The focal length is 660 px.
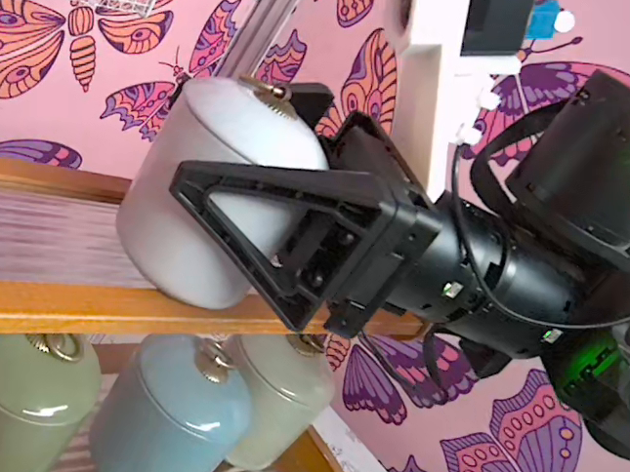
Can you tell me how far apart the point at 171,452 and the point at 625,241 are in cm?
23.1

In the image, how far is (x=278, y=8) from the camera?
36.71 inches

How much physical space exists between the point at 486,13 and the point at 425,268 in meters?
0.098

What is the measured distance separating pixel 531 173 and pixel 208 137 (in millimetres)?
150

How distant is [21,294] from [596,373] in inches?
10.11

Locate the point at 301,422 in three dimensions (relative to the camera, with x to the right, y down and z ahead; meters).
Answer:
(-0.012, 0.115, 0.441)

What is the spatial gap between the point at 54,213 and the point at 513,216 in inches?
8.44

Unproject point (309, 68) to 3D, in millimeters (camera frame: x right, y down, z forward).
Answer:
(-18, -216, 944)

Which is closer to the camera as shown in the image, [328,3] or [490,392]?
[490,392]

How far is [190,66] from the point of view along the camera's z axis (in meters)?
0.906

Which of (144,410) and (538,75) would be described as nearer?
(144,410)

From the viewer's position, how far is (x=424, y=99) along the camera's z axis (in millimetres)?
291

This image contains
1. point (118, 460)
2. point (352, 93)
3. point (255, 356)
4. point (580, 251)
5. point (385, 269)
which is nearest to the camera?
point (385, 269)

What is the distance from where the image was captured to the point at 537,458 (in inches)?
33.05

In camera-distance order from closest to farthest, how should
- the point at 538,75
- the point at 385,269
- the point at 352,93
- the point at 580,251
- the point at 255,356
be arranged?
the point at 385,269 → the point at 580,251 → the point at 255,356 → the point at 538,75 → the point at 352,93

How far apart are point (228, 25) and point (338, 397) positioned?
0.505 meters

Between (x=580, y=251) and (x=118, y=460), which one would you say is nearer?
(x=580, y=251)

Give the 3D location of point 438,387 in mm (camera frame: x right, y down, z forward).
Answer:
(140, 178, 887)

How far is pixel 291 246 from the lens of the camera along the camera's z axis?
28.2cm

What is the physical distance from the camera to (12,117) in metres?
0.704

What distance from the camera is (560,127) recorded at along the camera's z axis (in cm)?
33.1

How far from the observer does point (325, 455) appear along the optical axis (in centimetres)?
49.8

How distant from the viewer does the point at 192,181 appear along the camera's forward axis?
267 millimetres
